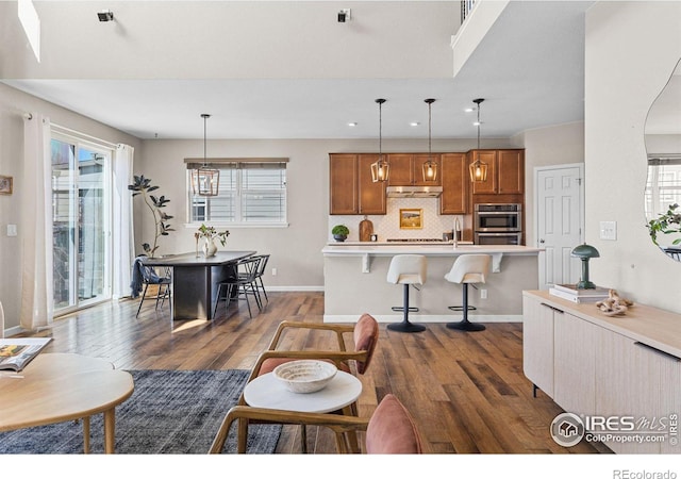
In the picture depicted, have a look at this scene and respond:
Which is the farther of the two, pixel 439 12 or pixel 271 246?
pixel 271 246

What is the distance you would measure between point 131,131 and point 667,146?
7.21m

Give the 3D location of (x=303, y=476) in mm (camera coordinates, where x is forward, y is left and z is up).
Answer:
(1058, 96, -618)

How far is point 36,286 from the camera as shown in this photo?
469 centimetres

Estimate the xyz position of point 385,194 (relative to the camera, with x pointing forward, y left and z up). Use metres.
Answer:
(7.14, -0.80, 0.80)

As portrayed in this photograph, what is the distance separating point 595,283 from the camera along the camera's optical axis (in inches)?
109

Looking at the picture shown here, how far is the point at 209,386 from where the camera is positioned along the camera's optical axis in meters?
3.00

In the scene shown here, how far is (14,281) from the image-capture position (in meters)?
4.63

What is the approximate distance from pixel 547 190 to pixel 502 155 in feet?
2.99

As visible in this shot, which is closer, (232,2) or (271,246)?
(232,2)

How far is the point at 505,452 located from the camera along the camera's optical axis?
210cm

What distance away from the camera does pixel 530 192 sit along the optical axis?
6797 mm

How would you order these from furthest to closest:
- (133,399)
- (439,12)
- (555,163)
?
(555,163) > (439,12) > (133,399)

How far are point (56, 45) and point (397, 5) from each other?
3.63 m

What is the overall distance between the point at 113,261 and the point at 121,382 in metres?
5.67

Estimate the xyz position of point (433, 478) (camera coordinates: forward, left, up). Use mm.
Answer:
(1001, -230, -590)

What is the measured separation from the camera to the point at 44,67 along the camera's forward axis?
14.2ft

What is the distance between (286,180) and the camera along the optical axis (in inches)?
296

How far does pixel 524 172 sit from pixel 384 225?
252 cm

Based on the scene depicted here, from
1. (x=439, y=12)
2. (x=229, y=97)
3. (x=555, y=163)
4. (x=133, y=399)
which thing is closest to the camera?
(x=133, y=399)

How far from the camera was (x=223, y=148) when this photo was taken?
7531 millimetres

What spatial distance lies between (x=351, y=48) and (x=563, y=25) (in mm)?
2017

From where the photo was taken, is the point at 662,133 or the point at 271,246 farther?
the point at 271,246
